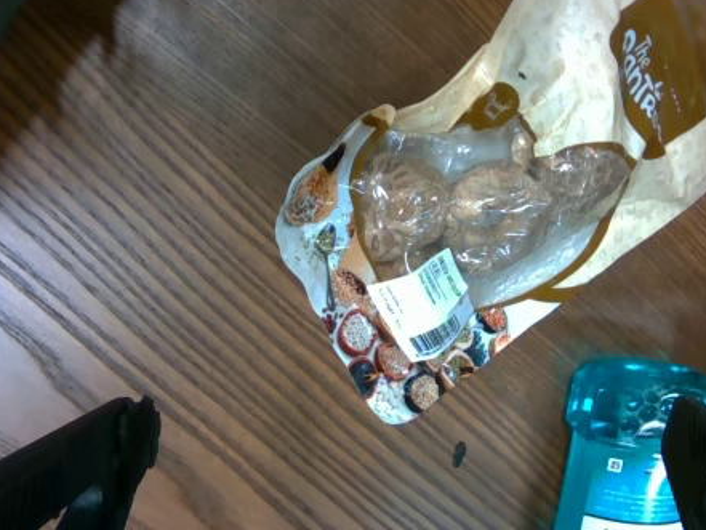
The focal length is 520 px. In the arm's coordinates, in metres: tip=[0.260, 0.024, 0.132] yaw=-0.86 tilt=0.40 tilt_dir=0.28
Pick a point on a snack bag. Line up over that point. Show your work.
Snack bag: pixel (481, 194)
Spot straight below the gripper: (352, 295)
Gap right in the picture ≈ 0.051 m
Gap up in the picture ≈ 0.043 m
Picture right, in the arm's axes = (cos(yaw), sin(yaw)) = (cos(-0.86), sin(-0.86)) = (0.652, -0.758)
Picture up, in the arm's axes = (-sin(yaw), cos(yaw)) = (0.758, 0.652)
Move = gap right × picture right + gap up × picture up = 0.051 × (0.652, -0.758) + 0.043 × (0.758, 0.652) = (0.066, -0.011) m
Target = tip + move = (0.260, 0.024) + (0.066, -0.011) = (0.326, 0.013) m
Length of the move = √(0.066² + (-0.011)²) = 0.067 m
Lined up before the move (within 0.02 m)? 0.067 ≥ 0.02, so no
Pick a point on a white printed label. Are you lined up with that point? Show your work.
White printed label: pixel (421, 300)
Spot straight below the gripper: (352, 295)
Gap right in the picture ≈ 0.028 m
Gap up in the picture ≈ -0.001 m
Picture right, in the arm's axes = (cos(yaw), sin(yaw)) = (cos(-0.86), sin(-0.86)) = (0.652, -0.758)
Picture up, in the arm's axes = (-sin(yaw), cos(yaw)) = (0.758, 0.652)
Move = gap right × picture right + gap up × picture up = 0.028 × (0.652, -0.758) + (-0.001) × (0.758, 0.652) = (0.017, -0.022) m
Target = tip + move = (0.260, 0.024) + (0.017, -0.022) = (0.277, 0.002) m
Length of the move = √(0.017² + (-0.022)²) = 0.028 m
Lined up (within 0.02 m)? 0.028 ≥ 0.02, so no
